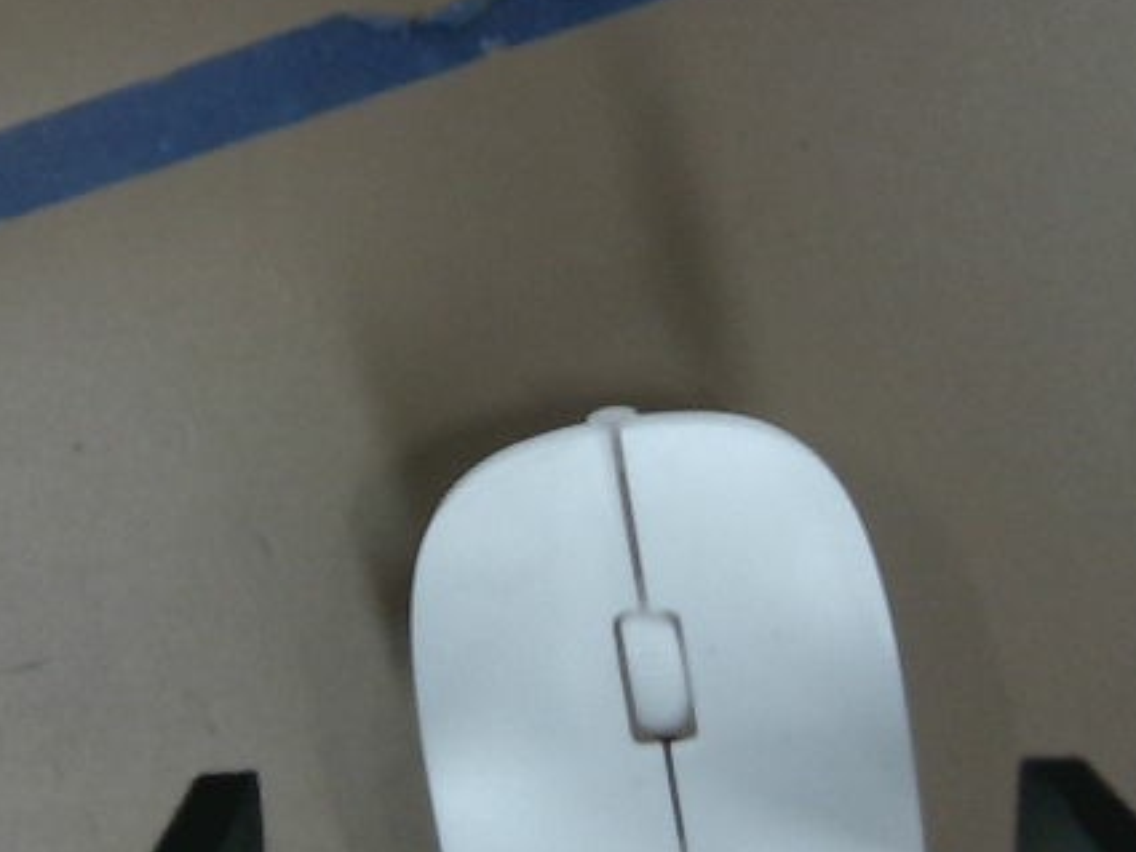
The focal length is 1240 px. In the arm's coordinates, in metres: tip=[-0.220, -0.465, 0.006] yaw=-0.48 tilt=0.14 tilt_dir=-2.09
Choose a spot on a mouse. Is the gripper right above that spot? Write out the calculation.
Mouse: at (661, 706)
Where the gripper would land: (634, 800)
Offset right in the image ~ 0.003 m
Offset up in the image ~ 0.021 m
Image right, in the arm's axes = (cos(yaw), sin(yaw)) = (cos(-0.48), sin(-0.48)) = (0.887, -0.462)
Image up, in the arm's axes = (-sin(yaw), cos(yaw)) = (0.462, 0.887)
Move = offset right * image right + offset up * image up = 0.003 * (0.887, -0.462) + 0.021 * (0.462, 0.887) = (0.012, 0.017) m
Goal = tip + move = (-0.220, -0.465) + (0.012, 0.017) = (-0.208, -0.448) m
Length of the move = sqrt(0.012**2 + 0.017**2) = 0.021 m
Lined up (within 0.02 m)? 0.021 >= 0.02, so no
